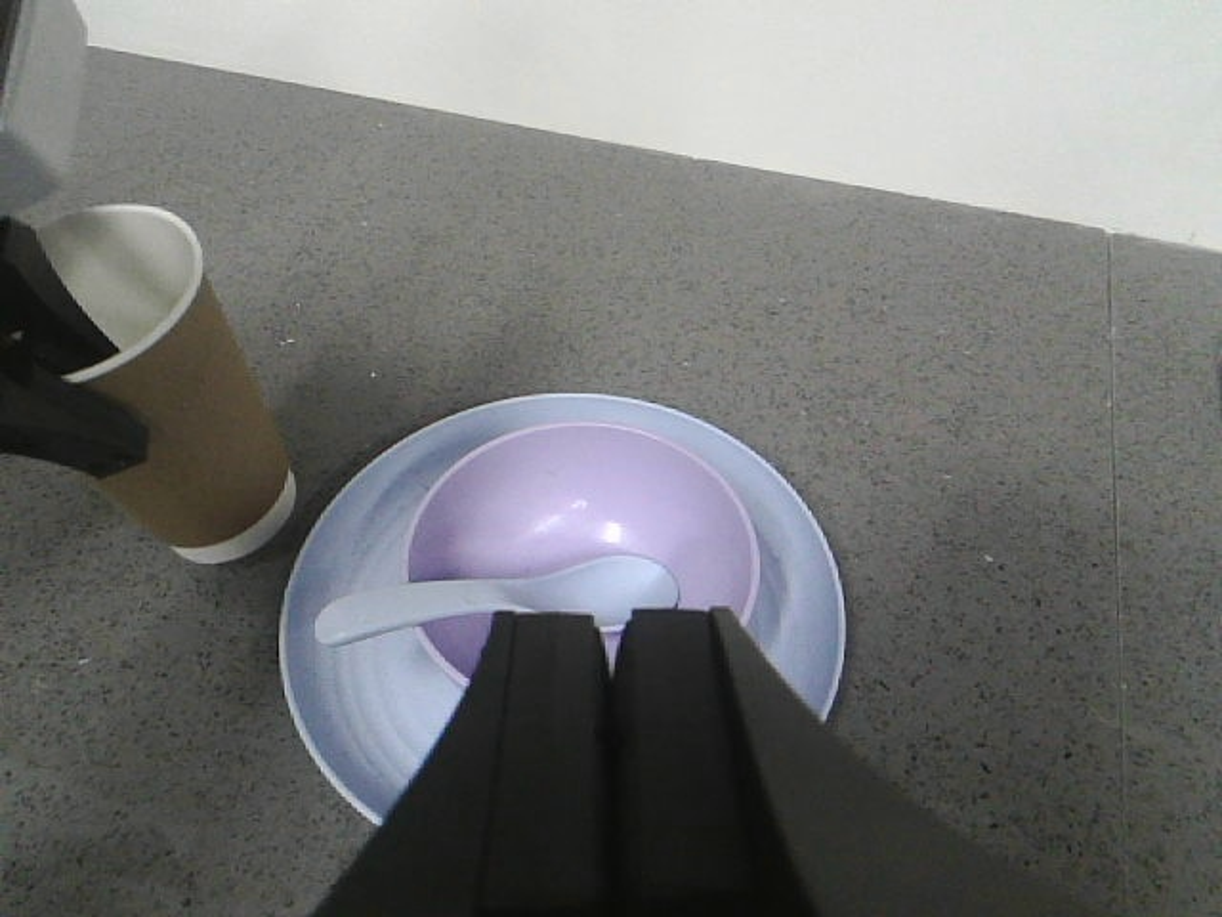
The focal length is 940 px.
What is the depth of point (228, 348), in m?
0.338
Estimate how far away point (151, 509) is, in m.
0.347
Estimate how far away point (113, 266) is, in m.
0.347
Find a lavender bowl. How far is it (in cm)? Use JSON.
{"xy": [548, 497], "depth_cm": 40.8}
